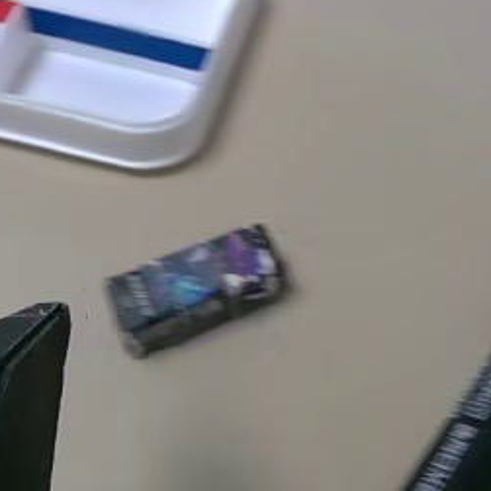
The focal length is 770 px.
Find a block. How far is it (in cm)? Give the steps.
Position in the image: (198, 288)
Edge pixels: (116, 322), (279, 254)
Apparent span = sqrt((279 - 116)^2 + (322 - 254)^2) = 177 px
Actual span: about 4.3 cm
Distance = focal length * actual span / apparent span = 770 * 4.3 / 177 = 18.7 cm
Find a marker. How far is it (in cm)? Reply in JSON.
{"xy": [439, 474], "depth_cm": 15.9}
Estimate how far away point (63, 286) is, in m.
0.20
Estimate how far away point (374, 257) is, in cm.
20.3
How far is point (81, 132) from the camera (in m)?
0.21
